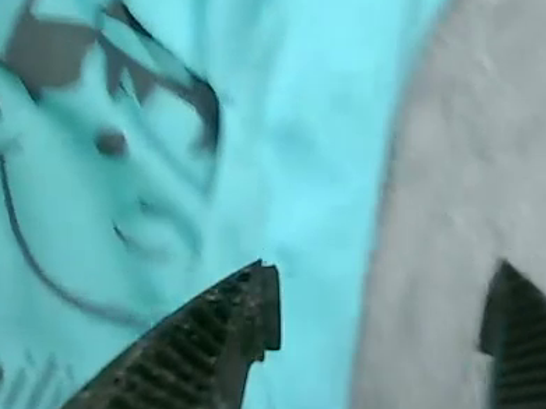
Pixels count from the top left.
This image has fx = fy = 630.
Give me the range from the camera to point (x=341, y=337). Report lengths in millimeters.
225 millimeters.
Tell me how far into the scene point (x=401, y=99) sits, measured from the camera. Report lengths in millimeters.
228 millimeters.
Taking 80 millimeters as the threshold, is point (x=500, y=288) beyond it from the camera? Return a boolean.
True
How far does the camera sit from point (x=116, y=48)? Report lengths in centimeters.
21.5 centimeters.
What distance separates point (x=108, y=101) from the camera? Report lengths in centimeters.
21.4 centimeters.
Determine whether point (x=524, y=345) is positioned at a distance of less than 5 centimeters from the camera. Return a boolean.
False
